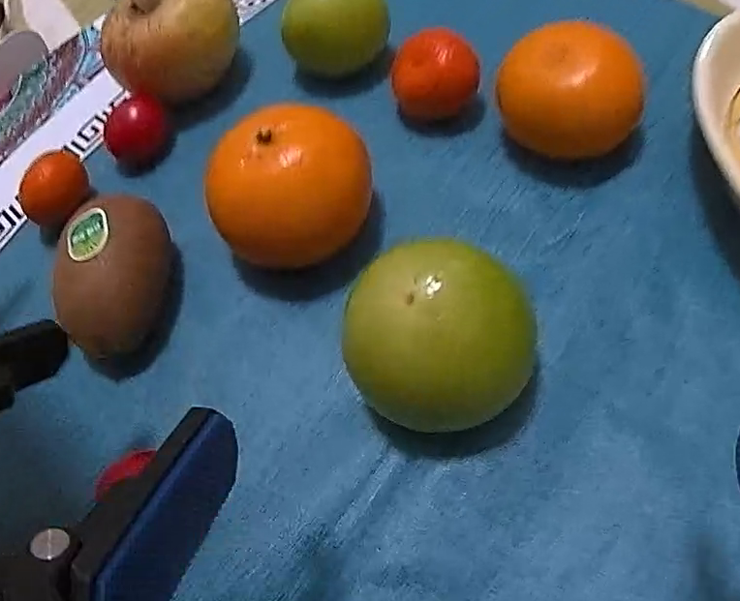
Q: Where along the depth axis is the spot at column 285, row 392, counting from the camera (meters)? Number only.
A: 0.195
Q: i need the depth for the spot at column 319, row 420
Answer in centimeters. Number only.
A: 18.8
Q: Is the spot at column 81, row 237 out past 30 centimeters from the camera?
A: No
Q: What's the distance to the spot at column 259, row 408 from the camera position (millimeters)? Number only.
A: 194
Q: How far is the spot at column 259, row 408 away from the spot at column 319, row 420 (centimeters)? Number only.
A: 2.1
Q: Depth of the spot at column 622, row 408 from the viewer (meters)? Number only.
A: 0.169
